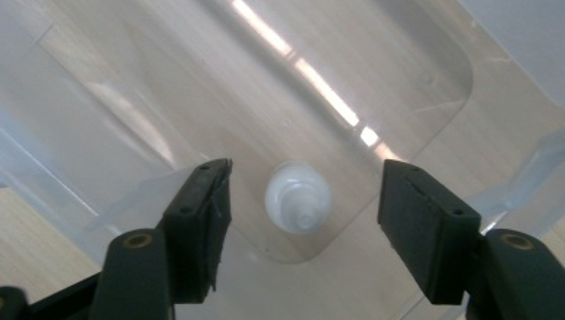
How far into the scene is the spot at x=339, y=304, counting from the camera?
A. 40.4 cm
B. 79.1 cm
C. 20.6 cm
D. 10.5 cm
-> C
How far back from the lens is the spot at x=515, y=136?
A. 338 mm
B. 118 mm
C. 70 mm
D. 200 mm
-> D
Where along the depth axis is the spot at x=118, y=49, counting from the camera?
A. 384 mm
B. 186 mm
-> B
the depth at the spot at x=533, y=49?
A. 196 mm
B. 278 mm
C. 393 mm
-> A
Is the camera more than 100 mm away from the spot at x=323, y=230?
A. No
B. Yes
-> B
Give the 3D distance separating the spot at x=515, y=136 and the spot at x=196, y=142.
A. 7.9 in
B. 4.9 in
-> A
